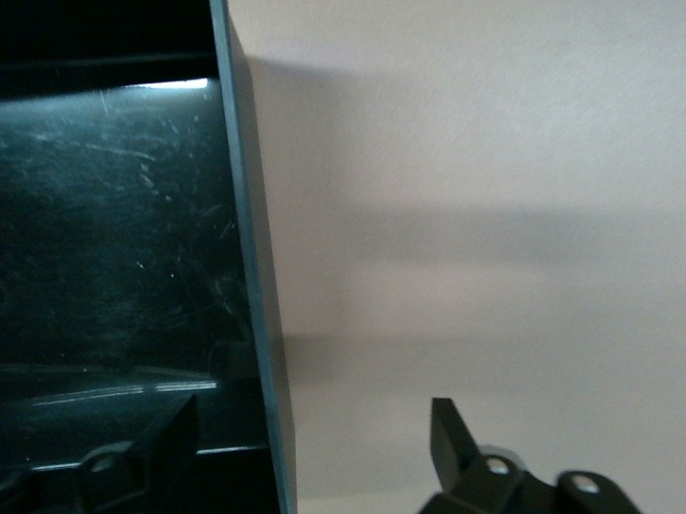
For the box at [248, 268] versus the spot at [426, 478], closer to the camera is the box at [248, 268].
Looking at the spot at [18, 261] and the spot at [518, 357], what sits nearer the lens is the spot at [18, 261].
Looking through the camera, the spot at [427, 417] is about 25 centimetres away.
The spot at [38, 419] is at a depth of 24 centimetres.
